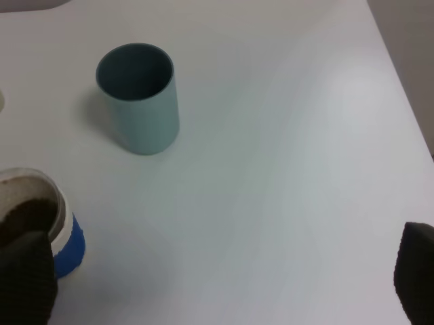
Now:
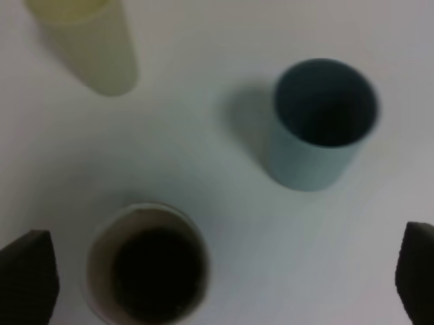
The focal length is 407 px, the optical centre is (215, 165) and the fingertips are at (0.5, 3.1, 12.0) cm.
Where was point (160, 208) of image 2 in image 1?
[21, 174]
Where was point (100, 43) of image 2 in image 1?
out of view
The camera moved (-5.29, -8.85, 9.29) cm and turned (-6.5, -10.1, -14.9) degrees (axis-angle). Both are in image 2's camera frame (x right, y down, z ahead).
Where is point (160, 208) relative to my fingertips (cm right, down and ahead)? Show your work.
Same point in image 1: (21, 174)
Lens distortion: small
Corrected for the turn = (21, 174) rotated by (6.5, 10.1, 14.9) degrees = (111, 90)
Disparity in y = 90 − 208 = -118 px
Pixels from centre = 90 − 165 = -75 px
Depth = (focal length × move down − pixels from centre × move ahead) / disparity = (407 × (-8.85) − (-75) × 9.29) / (-118) = (-3601.95 − (-696.75)) / (-118) = -2905.2 / (-118) = 24.6 cm
Right of the camera = (x − centre x) × depth / focal length = (160 − 215) × 24.6 / 407 = -3.3 cm
Down from the camera = (y − centre y) × depth / focal length = (208 − 165) × 24.6 / 407 = 2.6 cm
Offset = (right, down, depth) − fingertips = (-3.3, 2.6, 24.6) − (0.5, 3.1, 12.0) = (-3.8, -0.5, 12.6) cm
Is that point where the fingertips would close? no
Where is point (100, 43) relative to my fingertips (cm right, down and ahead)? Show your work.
Same point in image 1: out of view, so can't triangulate
Depth ≈ 30.8 cm
Right of the camera ≈ -8.6 cm
Down from the camera ≈ -9.1 cm
Offset = (right, down, depth) − fingertips = (-8.6, -9.1, 30.8) − (0.5, 3.1, 12.0) = (-9.1, -12.2, 18.8) cm
Is that point where the fingertips would close? no
